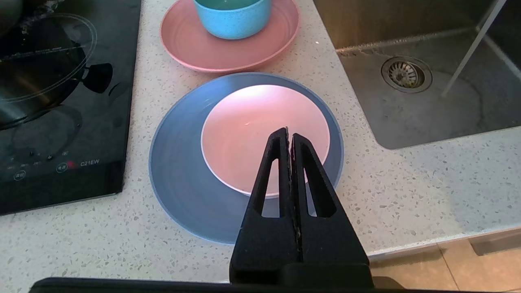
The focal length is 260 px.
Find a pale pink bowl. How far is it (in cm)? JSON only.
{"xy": [252, 121], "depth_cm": 28.9}
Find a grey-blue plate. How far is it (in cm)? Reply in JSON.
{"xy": [178, 178], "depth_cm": 27.0}
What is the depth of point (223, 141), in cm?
27.6
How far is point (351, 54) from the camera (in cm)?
65.6
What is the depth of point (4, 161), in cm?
29.9
